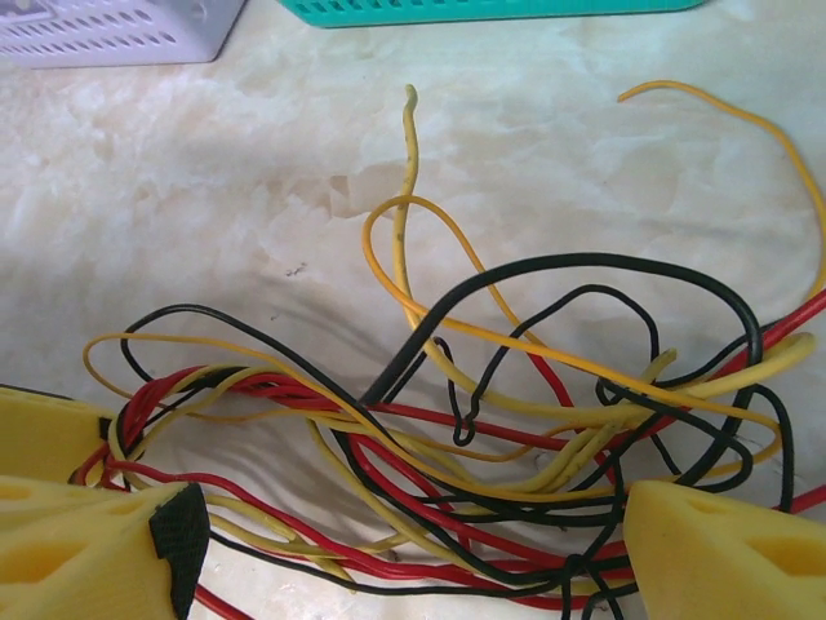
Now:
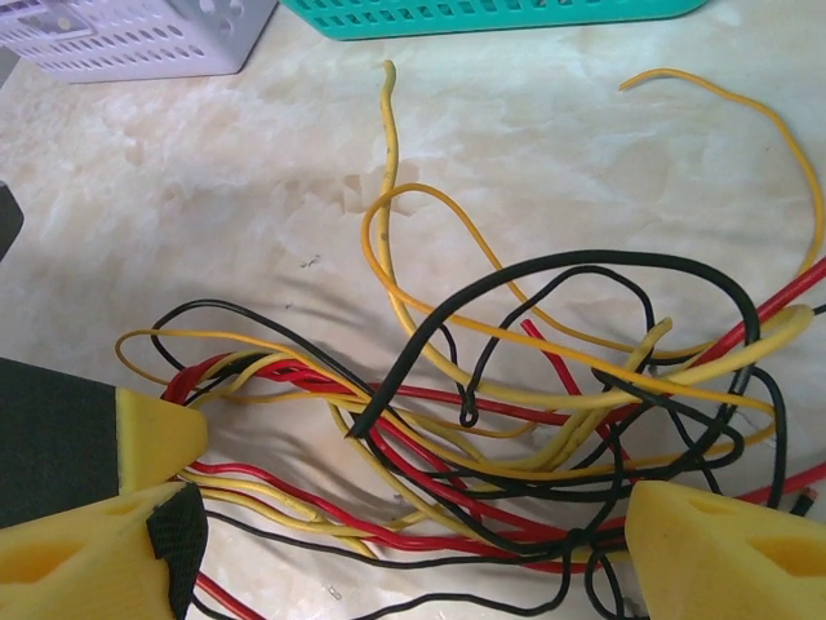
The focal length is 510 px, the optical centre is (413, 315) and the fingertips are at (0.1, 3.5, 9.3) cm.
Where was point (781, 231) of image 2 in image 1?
[793, 247]
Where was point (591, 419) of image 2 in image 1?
[594, 442]
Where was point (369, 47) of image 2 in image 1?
[354, 35]
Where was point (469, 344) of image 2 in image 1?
[470, 360]
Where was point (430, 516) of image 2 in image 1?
[413, 539]
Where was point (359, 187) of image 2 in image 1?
[346, 190]
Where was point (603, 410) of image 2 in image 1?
[606, 433]
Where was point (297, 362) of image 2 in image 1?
[279, 375]
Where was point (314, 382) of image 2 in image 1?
[295, 398]
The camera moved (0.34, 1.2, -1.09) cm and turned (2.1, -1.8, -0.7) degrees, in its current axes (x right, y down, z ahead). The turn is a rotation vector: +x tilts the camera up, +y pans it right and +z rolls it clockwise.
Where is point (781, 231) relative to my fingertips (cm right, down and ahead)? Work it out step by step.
Same point in image 1: (793, 247)
Lens distortion: small
Without the rotation = (793, 247) rotated by (-2.1, 1.8, 0.7) degrees = (818, 269)
Parallax in y = 269 - 231 = 38 px
Pixels from centre = 269 - 315 = -46 px
Depth = (focal length * move down - pixels from centre * move ahead) / parallax = (510 * 1.2 - (-46) * (-1.09)) / 38 = (612 - 50.14) / 38 = 561.86 / 38 = 14.8 cm
Right of the camera = (x - centre x) * depth / focal length = (781 - 413) * 14.8 / 510 = 10.7 cm
Down from the camera = (y - centre y) * depth / focal length = (231 - 315) * 14.8 / 510 = -2.4 cm
From the fingertips = (right, down, depth) - fingertips = (10.7, -2.4, 14.8) - (0.1, 3.5, 9.3) = (10.6, -5.9, 5.5) cm
Would closing now pinch that exact spot? no
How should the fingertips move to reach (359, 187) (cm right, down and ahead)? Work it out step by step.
Same point in image 1: (346, 190)
Lens distortion: small
Without the rotation = (346, 190) rotated by (-2.1, 1.8, 0.7) degrees = (364, 209)
Parallax in y = 209 - 187 = 22 px
Pixels from centre = 209 - 315 = -106 px
Depth = (focal length * move down - pixels from centre * move ahead) / parallax = (510 * 1.2 - (-106) * (-1.09)) / 22 = (612 - 115.54) / 22 = 496.46 / 22 = 22.6 cm
Right of the camera = (x - centre x) * depth / focal length = (359 - 413) * 22.6 / 510 = -2.4 cm
Down from the camera = (y - centre y) * depth / focal length = (187 - 315) * 22.6 / 510 = -5.7 cm
From the fingertips = (right, down, depth) - fingertips = (-2.4, -5.7, 22.6) - (0.1, 3.5, 9.3) = (-2.5, -9.2, 13.3) cm
Would closing now pinch that exact spot? no
